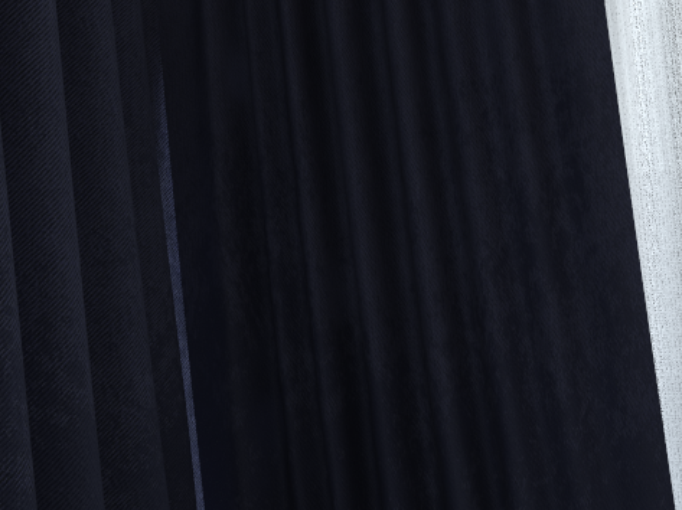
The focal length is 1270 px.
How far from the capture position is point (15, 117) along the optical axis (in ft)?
4.79

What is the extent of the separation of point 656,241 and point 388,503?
1.80 ft

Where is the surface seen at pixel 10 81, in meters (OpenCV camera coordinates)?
(-0.39, -0.20, 1.46)

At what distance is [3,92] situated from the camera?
1458 millimetres

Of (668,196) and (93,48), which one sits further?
(668,196)

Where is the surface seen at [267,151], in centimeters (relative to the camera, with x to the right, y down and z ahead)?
(-11, -16, 193)

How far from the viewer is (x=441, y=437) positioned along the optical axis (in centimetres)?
183

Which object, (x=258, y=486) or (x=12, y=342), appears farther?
(x=258, y=486)

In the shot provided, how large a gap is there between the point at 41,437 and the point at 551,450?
0.76 meters

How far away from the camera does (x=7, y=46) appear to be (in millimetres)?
1458

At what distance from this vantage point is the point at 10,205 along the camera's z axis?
1458mm

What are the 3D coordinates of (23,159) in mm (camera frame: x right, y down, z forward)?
(-371, -112, 1460)

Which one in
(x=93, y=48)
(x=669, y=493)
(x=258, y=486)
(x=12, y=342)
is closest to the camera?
(x=12, y=342)

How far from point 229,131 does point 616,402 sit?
0.69m

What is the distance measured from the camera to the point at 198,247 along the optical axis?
198cm

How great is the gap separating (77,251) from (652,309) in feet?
2.90

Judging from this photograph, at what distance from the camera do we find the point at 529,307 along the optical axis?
1864 millimetres

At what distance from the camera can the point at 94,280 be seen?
165 cm

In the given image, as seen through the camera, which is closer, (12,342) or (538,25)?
(12,342)

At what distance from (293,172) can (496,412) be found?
1.52 ft

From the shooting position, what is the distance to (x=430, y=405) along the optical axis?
191 centimetres

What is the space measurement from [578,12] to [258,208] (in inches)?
22.1

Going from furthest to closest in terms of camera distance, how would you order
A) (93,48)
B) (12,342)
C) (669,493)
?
(669,493), (93,48), (12,342)
